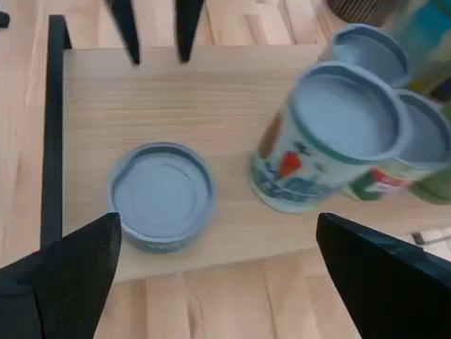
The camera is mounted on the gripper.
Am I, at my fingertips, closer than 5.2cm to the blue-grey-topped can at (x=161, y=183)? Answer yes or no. no
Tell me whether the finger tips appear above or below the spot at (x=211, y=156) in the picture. below
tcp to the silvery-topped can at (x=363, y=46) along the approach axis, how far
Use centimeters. 15.6
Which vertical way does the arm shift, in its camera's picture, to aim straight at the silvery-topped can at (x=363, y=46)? up
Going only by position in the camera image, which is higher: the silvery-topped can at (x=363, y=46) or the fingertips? the silvery-topped can at (x=363, y=46)
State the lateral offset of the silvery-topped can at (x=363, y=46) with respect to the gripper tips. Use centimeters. right 11.7
